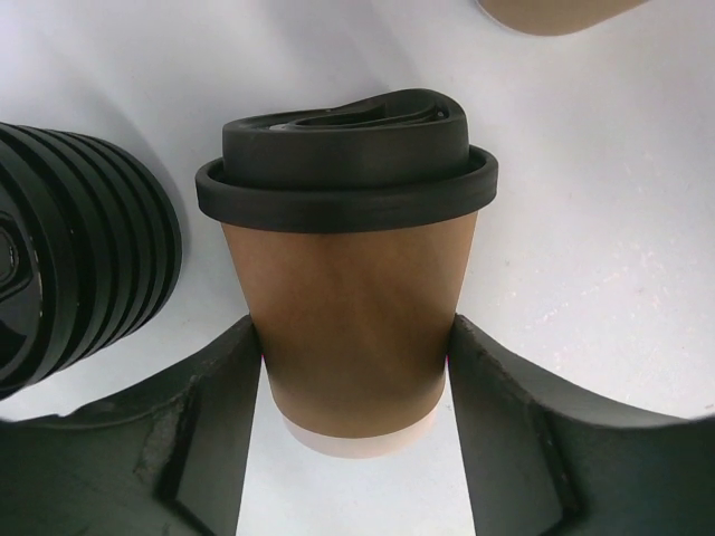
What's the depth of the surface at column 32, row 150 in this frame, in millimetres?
128 millimetres
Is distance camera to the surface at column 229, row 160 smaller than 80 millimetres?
no
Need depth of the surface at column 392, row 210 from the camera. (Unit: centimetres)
9.2 centimetres
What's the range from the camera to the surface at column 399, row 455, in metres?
0.205 metres
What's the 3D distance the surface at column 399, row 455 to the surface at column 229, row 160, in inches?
6.2 inches
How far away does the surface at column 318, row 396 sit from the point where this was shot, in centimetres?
12.6 centimetres
